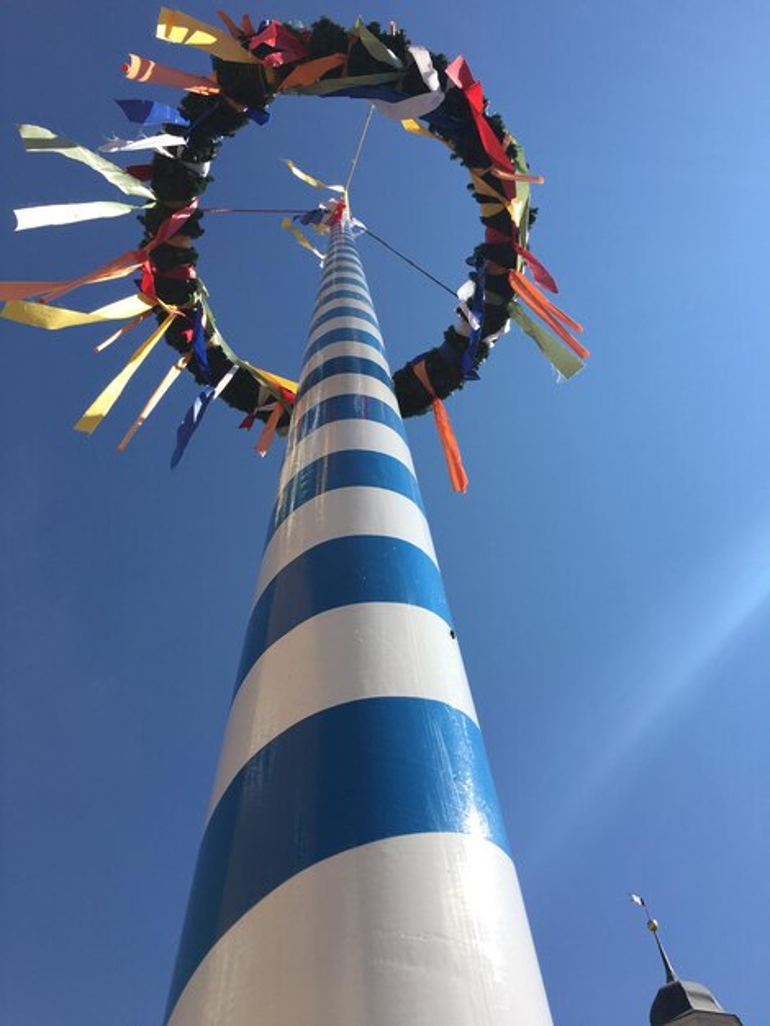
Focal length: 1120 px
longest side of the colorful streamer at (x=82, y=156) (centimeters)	64.3
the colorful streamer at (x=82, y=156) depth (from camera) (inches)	190.8
